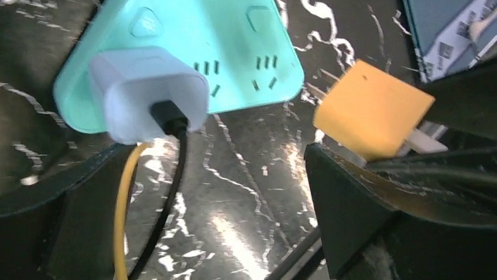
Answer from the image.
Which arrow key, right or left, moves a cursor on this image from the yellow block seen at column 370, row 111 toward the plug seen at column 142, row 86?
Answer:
left
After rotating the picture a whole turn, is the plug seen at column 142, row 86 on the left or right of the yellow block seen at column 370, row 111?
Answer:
left
